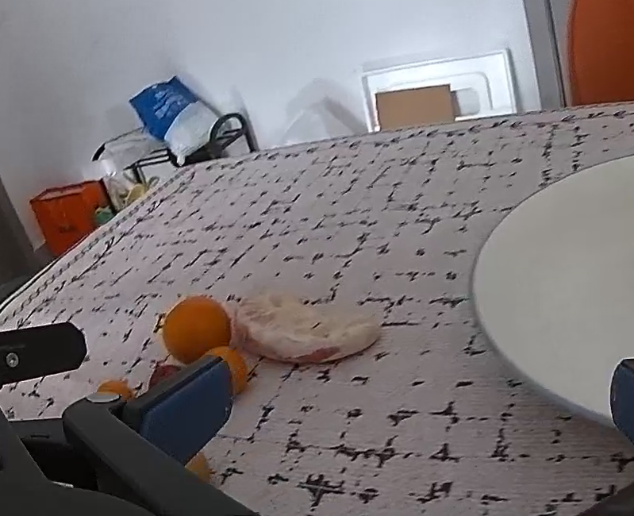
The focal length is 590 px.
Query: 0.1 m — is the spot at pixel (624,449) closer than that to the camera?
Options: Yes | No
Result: No
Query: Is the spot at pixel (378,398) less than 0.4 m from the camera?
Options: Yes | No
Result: Yes
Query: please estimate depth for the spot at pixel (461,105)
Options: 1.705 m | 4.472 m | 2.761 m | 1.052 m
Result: 1.705 m
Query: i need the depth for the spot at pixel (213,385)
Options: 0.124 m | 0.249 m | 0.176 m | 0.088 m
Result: 0.124 m
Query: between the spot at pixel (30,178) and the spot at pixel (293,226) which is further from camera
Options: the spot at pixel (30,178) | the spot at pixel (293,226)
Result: the spot at pixel (30,178)
